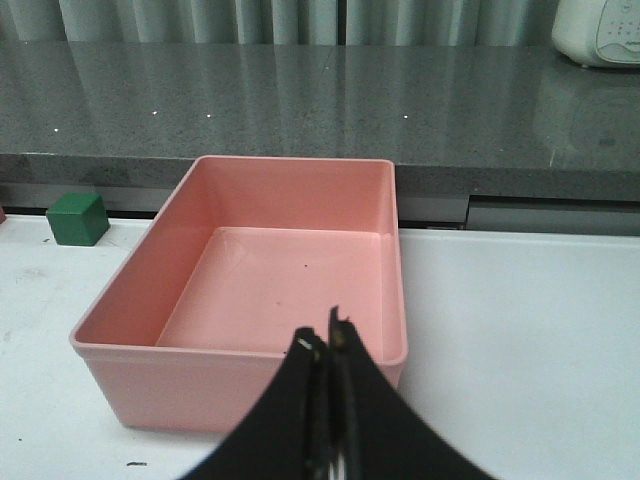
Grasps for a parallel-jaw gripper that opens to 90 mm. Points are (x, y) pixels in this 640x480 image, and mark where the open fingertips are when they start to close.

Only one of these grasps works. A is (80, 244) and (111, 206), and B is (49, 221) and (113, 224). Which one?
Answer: B

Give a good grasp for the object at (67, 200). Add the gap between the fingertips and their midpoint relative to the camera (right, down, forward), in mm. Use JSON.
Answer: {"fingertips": [[46, 223], [111, 226]], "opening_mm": 85, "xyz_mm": [-304, -4, 634]}

